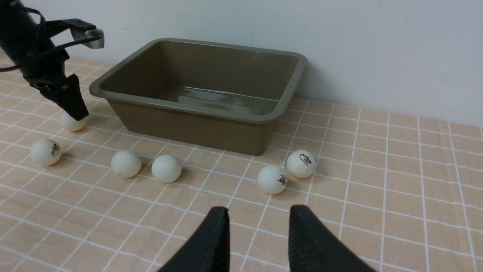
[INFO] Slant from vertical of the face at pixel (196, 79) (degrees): 3°
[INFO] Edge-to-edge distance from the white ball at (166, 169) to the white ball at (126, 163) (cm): 2.7 centimetres
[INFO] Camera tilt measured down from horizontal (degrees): 36°
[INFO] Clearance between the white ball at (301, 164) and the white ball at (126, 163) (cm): 21.0 centimetres
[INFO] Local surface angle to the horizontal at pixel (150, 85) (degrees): 81°
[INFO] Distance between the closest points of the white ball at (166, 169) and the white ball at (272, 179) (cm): 11.1 centimetres
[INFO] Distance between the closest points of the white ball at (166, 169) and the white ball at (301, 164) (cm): 14.9 centimetres
